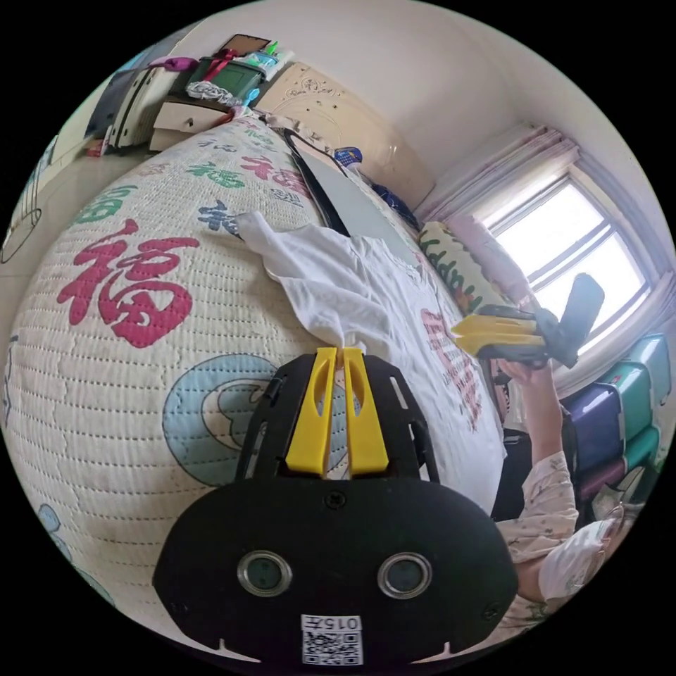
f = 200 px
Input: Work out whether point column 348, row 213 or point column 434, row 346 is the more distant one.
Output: point column 348, row 213
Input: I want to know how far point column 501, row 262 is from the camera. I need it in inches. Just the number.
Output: 53.9
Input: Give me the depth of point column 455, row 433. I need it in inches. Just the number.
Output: 14.4
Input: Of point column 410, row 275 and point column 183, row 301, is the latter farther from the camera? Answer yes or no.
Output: no
